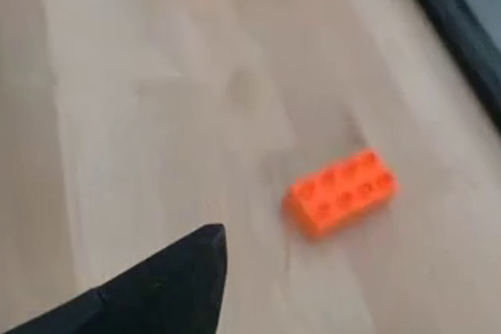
(1) Depth to the orange block @ column 352, row 186, please. Use inches. Round it.
Solution: 12
(2) Could you tell me whether the orange block @ column 352, row 186 would fit into a gap 3 inches wide? Yes or no?
Solution: Yes
